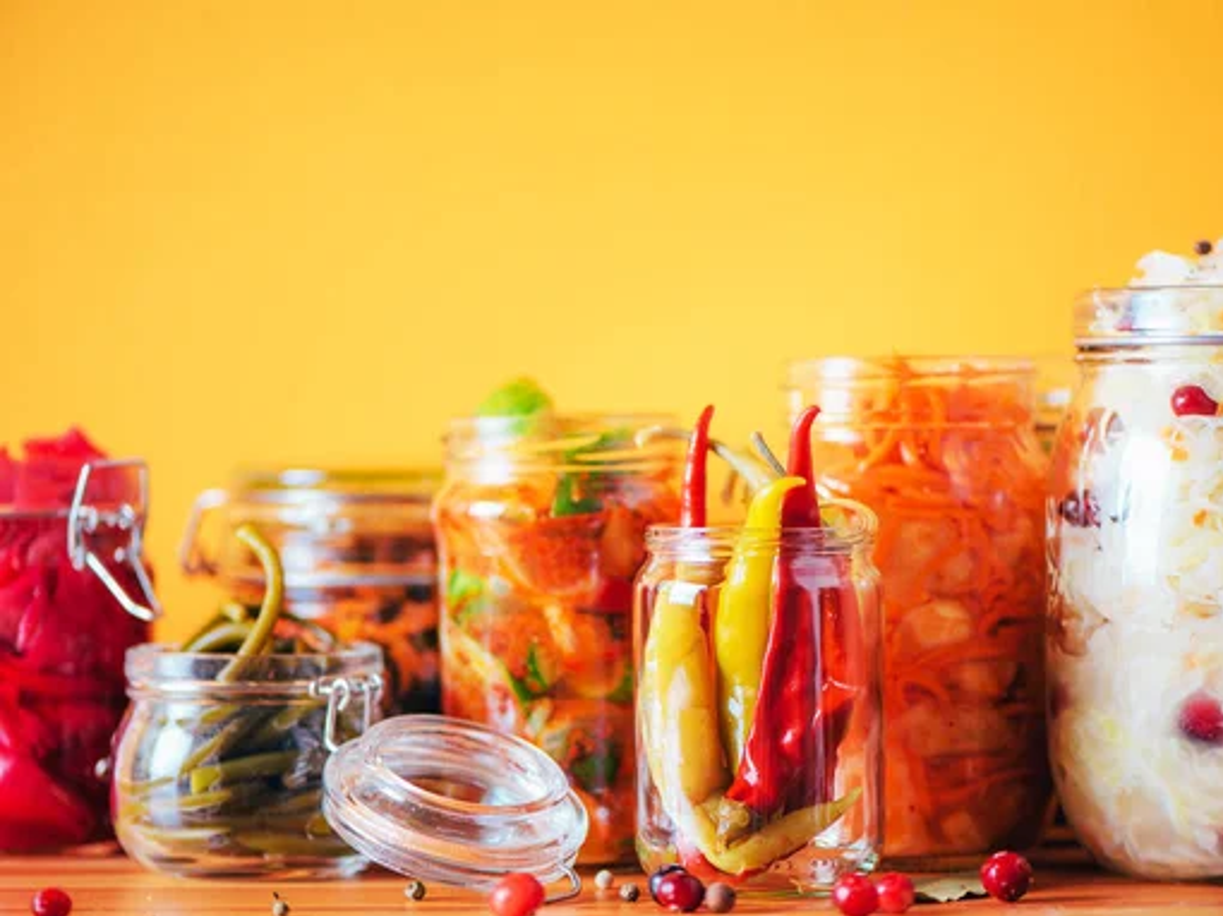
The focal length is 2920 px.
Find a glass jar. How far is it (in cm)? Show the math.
Position in the image: (948, 588)
Edges: (919, 358), (981, 857)
Apparent span = sqrt((981 - 919)^2 + (857 - 358)^2) = 503 px
True span: about 15.0 cm
Depth = focal length * true span / apparent span = 2920 * 15.0 / 503 = 87.1 cm
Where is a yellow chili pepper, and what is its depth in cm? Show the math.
Position in the image: (746, 615)
Edges: (730, 768), (770, 483)
Apparent span = sqrt((770 - 730)^2 + (768 - 483)^2) = 288 px
True span: about 8.1 cm
Depth = focal length * true span / apparent span = 2920 * 8.1 / 288 = 82.1 cm
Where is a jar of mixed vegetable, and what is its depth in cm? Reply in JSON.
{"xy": [1205, 538], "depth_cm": 81.9}
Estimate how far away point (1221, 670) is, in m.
0.819
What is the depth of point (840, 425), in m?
0.882
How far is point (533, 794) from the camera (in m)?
0.846
